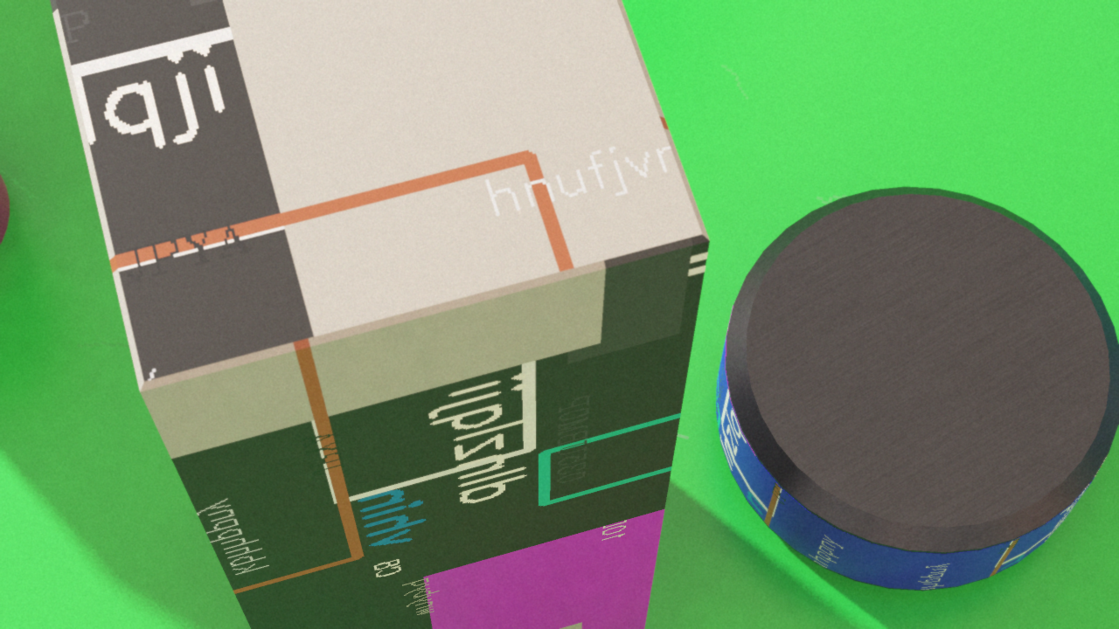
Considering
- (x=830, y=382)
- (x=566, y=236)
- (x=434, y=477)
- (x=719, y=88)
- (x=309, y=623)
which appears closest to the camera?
(x=566, y=236)

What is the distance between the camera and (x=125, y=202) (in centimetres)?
25.6

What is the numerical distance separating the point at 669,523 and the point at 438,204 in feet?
0.69

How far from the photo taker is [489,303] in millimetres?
253

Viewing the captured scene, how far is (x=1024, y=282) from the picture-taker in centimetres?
44.0

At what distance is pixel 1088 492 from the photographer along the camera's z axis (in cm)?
45.7

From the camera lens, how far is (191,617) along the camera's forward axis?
443mm

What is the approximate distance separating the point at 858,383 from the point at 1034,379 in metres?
0.04

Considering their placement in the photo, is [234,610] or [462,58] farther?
[234,610]

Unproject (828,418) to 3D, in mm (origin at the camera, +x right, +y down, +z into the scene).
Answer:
(56, 22, 426)

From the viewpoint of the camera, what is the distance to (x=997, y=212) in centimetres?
44.7

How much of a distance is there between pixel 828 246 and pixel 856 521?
6.2 centimetres

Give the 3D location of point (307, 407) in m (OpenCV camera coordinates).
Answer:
(-0.033, 0.012, 0.265)

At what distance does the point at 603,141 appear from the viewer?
10.24 inches

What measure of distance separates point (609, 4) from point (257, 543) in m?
0.10

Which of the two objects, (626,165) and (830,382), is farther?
(830,382)

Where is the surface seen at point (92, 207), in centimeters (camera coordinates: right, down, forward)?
(-11.1, -2.5, 48.5)

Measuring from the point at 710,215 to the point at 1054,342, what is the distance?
0.09m

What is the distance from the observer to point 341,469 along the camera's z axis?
0.29 meters

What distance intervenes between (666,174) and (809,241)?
0.622ft

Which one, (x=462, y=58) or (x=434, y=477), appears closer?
(x=462, y=58)

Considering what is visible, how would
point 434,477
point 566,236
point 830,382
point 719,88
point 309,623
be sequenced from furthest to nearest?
point 719,88
point 830,382
point 309,623
point 434,477
point 566,236

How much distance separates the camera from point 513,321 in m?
0.26
